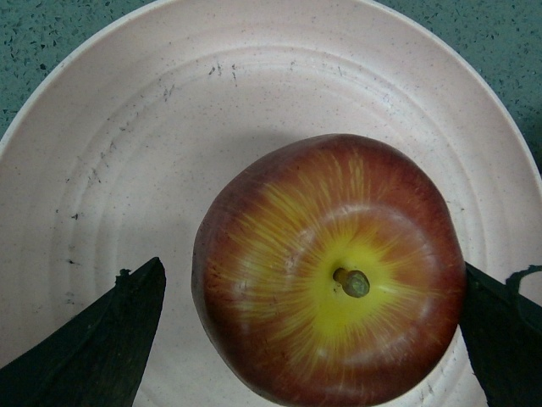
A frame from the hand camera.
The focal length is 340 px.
Depth of the point at [405, 97] from the viewer? I'd estimate 156 mm.
I'd like to know the distance between the point at [327, 352] and the point at [405, 97]. They're about 124 mm apart.
Looking at this photo, is the point at [150, 309] farther from the camera than the point at [388, 19]? no
camera to the point at [483, 313] distance pls About 86 mm.
Depth reading at the point at [215, 212]? It's roughly 94 mm from the lens.
I'm checking: the point at [327, 352] further than 43 mm from the camera? yes
How far is the point at [150, 309] away from the point at [281, 327]? Best guess: 37 mm.
